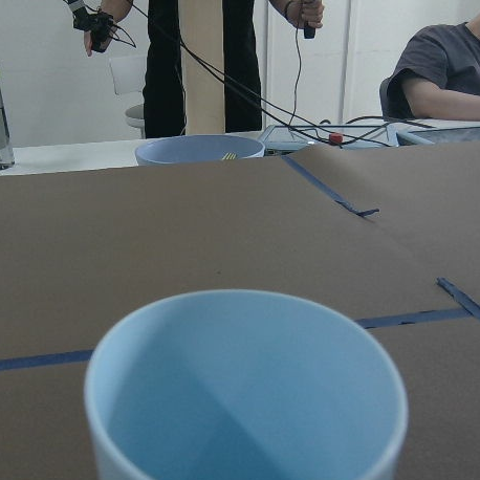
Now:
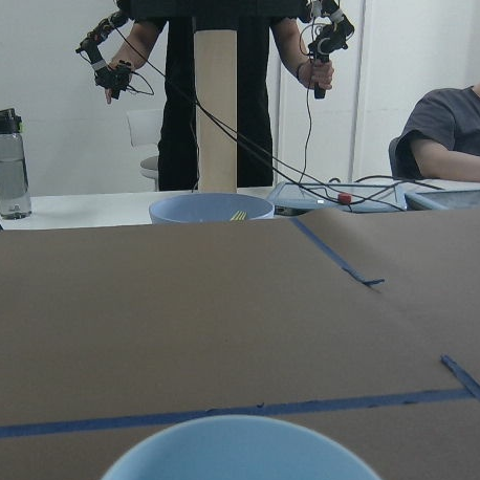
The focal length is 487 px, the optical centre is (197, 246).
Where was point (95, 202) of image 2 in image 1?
[80, 151]
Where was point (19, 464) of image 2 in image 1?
[9, 396]
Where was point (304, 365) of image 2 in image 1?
[299, 292]
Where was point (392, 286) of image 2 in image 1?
[386, 216]
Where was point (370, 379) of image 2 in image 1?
[366, 303]
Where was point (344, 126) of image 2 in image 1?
[333, 69]
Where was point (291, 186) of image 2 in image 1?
[281, 128]
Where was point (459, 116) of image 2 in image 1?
[452, 54]
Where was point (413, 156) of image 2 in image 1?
[404, 96]
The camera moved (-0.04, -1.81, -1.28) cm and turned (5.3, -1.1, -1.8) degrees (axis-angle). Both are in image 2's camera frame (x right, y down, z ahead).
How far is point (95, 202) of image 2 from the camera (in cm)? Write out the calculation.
Match in image 1: (80, 151)
Lens distortion: small
With the camera's turn undone = (80, 151) rotated by (-5.3, 1.1, 1.8) degrees = (94, 194)
Shift in y = 194 − 202 = -8 px, too small to triangulate
Depth by eye ≈ 119.7 cm
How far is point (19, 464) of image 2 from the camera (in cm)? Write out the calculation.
Match in image 1: (9, 396)
Lens distortion: small
With the camera's turn undone = (9, 396) rotated by (-5.3, 1.1, 1.8) degrees = (8, 439)
Shift in y = 439 − 464 = -25 px
Pixels from centre = 439 − 246 = 193 px
Depth = (focal length × move down − pixels from centre × move ahead) / shift = (487 × (-1.81) − 193 × (-1.28)) / (-25) = (-881.47 − (-247.04)) / (-25) = -634.43 / (-25) = 25.4 cm
